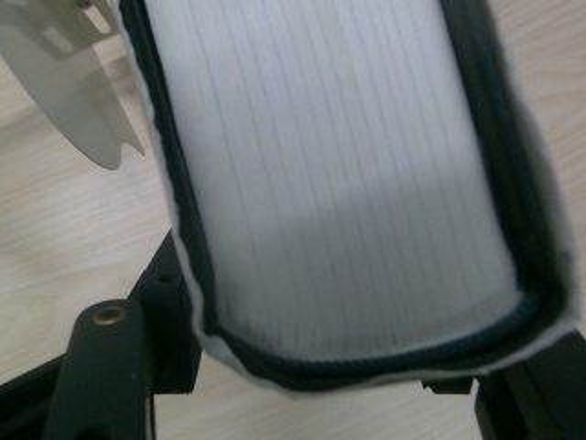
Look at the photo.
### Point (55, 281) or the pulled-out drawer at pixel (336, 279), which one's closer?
I can't find the pulled-out drawer in this picture.

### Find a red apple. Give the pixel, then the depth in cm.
The camera can't see the red apple from here.

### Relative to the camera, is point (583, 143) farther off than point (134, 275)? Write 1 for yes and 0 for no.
1

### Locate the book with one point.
(345, 165)

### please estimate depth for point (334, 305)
Its depth is about 6.5 cm.

